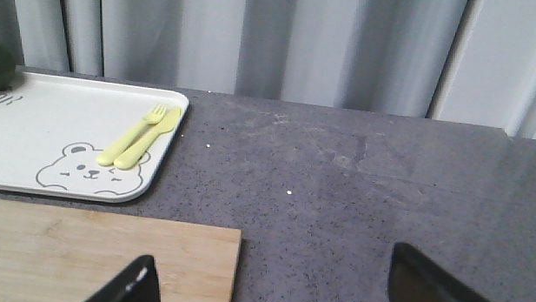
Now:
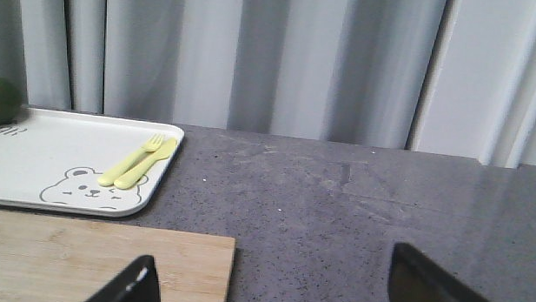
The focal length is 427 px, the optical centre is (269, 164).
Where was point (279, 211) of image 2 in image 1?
[288, 194]
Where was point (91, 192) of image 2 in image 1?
[90, 173]
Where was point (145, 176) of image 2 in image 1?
[147, 153]
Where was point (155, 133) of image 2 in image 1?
[158, 102]
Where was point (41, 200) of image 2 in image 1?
[37, 183]
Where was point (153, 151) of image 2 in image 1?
[155, 124]
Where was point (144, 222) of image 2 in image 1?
[145, 208]
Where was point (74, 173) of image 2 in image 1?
[72, 150]
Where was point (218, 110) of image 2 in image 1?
[225, 73]
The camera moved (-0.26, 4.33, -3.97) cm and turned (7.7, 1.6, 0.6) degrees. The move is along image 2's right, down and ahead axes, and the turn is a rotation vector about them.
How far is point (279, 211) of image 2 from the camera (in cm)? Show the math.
In image 1: (288, 194)
Lens distortion: small
With the camera's turn undone = (288, 194) rotated by (-7.7, -1.6, -0.6) degrees = (277, 252)
Parallax in y = 252 − 211 = 41 px
Pixels from centre = 252 − 164 = 88 px
Depth = (focal length × move down − pixels from centre × move ahead) ÷ parallax = (427 × 4.33 − 88 × (-3.97)) ÷ 41 = (1848.91 − (-349.36)) ÷ 41 = 2198.27 ÷ 41 = 53.6 cm
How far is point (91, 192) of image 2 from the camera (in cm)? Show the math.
In image 1: (90, 173)
Lens distortion: small
With the camera's turn undone = (90, 173) rotated by (-7.7, -1.6, -0.6) degrees = (74, 233)
Parallax in y = 233 − 192 = 41 px
Pixels from centre = 233 − 164 = 69 px
Depth = (focal length × move down − pixels from centre × move ahead) ÷ parallax = (427 × 4.33 − 69 × (-3.97)) ÷ 41 = (1848.91 − (-273.93)) ÷ 41 = 2122.84 ÷ 41 = 51.8 cm
